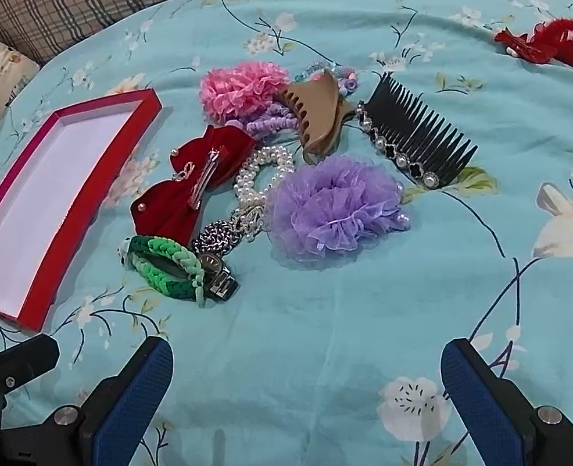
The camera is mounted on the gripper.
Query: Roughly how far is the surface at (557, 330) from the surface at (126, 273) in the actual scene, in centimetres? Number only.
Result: 28.5
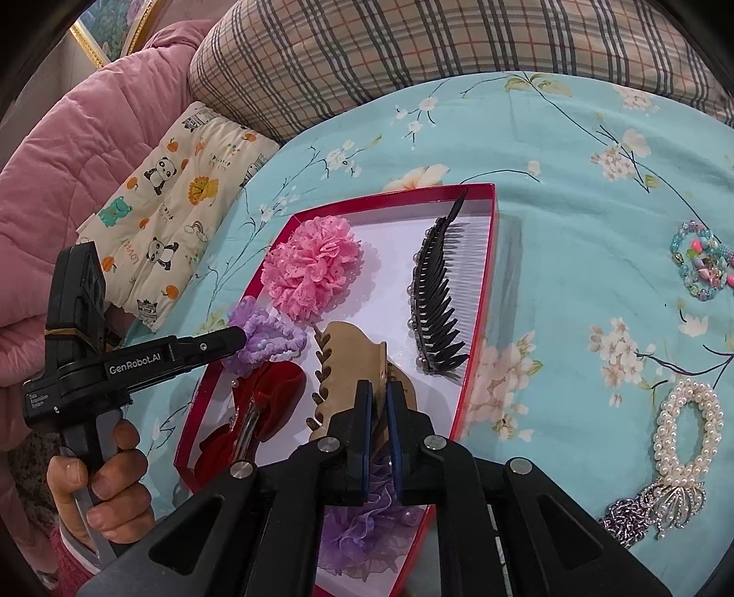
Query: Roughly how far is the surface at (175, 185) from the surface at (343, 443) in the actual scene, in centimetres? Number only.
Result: 55.2
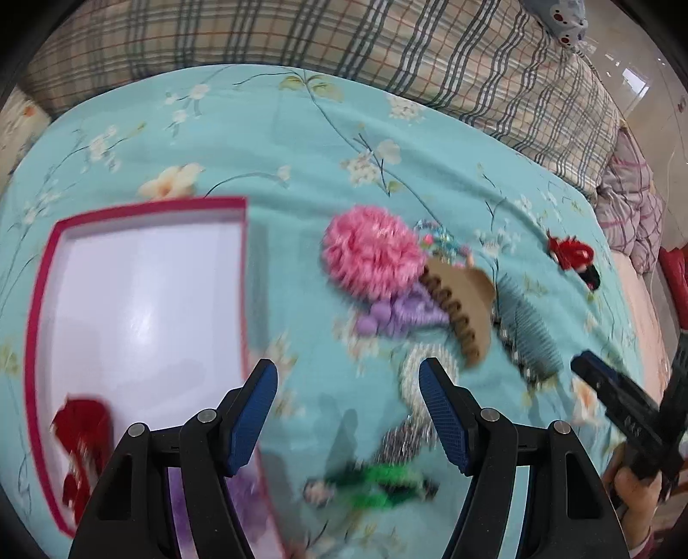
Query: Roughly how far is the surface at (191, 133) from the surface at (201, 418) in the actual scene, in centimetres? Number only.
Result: 28.3
